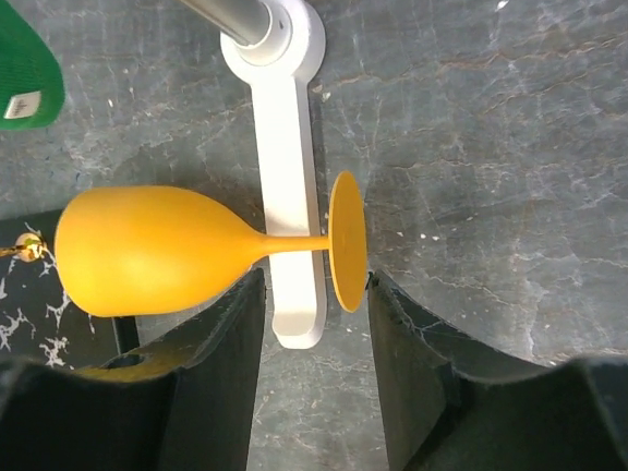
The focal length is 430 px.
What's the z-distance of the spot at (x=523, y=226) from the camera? 9.2 inches
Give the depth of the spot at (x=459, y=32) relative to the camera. 9.2 inches
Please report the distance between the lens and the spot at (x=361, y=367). 10.9 inches
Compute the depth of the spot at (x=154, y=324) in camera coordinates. 12.9 inches
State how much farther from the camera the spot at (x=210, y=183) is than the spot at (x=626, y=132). 3.3 inches
